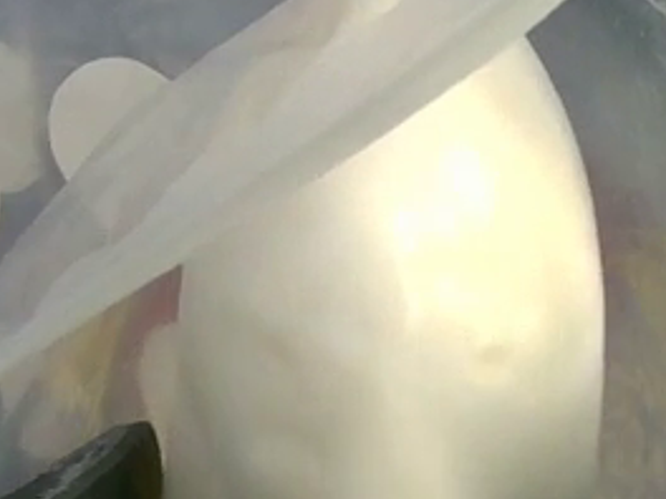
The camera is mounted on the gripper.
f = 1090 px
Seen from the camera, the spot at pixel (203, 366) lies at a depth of 129 millimetres.
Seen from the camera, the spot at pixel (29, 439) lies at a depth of 304 millimetres.
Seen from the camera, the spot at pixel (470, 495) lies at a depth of 123 millimetres.
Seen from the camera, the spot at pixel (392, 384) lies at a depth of 120 millimetres.
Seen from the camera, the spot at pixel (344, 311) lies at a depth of 121 millimetres.
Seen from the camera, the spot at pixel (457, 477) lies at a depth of 123 millimetres.
